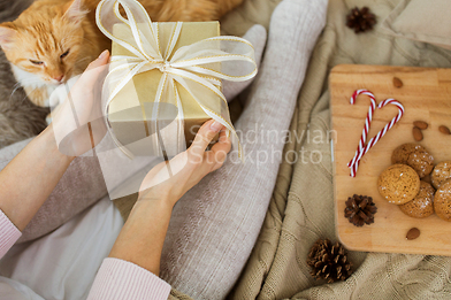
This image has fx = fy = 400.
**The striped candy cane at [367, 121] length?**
About 122 millimeters.

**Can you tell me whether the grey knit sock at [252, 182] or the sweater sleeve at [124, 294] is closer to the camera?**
I'd say the sweater sleeve.

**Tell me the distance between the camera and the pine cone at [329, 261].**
The depth is 518 millimeters.

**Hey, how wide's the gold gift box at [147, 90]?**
Somewhere near 127 millimeters.

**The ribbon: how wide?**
That'd be about 169 millimeters.

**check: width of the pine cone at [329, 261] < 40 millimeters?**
no

